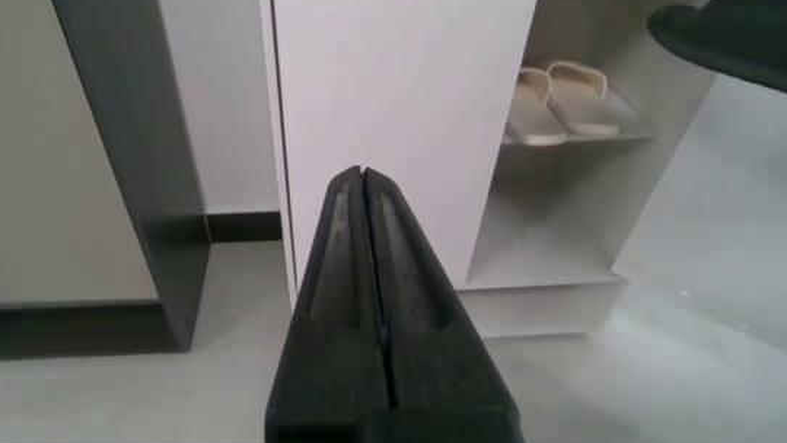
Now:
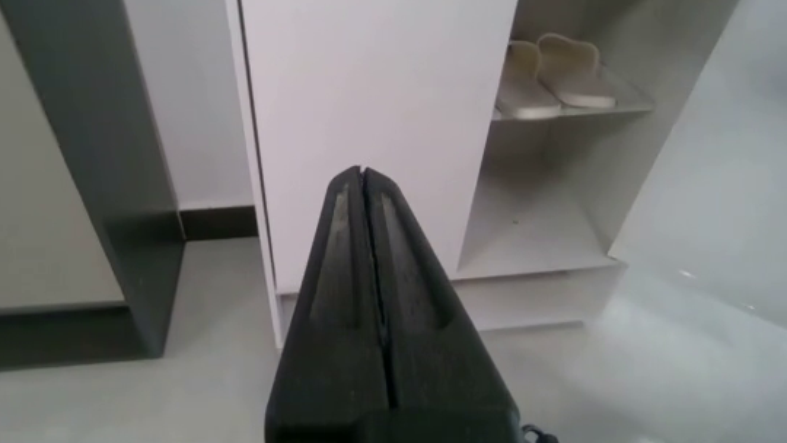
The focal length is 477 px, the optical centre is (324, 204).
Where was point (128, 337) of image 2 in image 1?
[160, 332]
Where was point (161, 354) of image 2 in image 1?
[188, 349]
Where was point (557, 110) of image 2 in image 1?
[564, 136]
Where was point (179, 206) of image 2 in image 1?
[207, 210]
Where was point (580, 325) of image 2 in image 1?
[583, 336]
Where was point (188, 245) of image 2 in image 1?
[213, 247]
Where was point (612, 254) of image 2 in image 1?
[615, 270]
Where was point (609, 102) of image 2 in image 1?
[614, 130]
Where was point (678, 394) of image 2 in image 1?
[675, 406]
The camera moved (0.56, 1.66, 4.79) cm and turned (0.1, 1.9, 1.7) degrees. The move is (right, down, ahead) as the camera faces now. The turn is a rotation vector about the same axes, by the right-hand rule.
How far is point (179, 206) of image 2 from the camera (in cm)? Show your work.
Match in image 1: (207, 210)
Lens distortion: small
Corrected for the turn = (207, 210) rotated by (-0.1, -1.9, -1.7) degrees = (190, 215)
Shift in x = 190 − 179 = 11 px
Pixels from centre = 190 − 324 = -134 px
Depth = (focal length × move right − pixels from centre × move ahead) / shift = (477 × 0.56 − (-134) × 4.79) / 11 = (267.12 − (-641.86)) / 11 = 908.98 / 11 = 82.6 cm
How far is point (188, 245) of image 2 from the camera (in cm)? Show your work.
Match in image 1: (213, 247)
Lens distortion: small
Corrected for the turn = (213, 247) rotated by (-0.1, -1.9, -1.7) degrees = (198, 252)
Shift in x = 198 − 188 = 10 px
Pixels from centre = 198 − 324 = -126 px
Depth = (focal length × move right − pixels from centre × move ahead) / shift = (477 × 0.56 − (-126) × 4.79) / 10 = (267.12 − (-603.54)) / 10 = 870.66 / 10 = 87.1 cm
